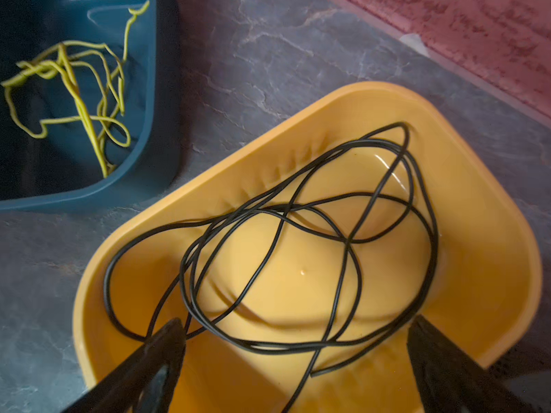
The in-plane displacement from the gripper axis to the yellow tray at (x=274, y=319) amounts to 0.012 metres to the left and 0.072 metres down.
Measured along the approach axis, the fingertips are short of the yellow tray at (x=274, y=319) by 0.062 metres.
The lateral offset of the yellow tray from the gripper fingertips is 0.012 metres to the left.
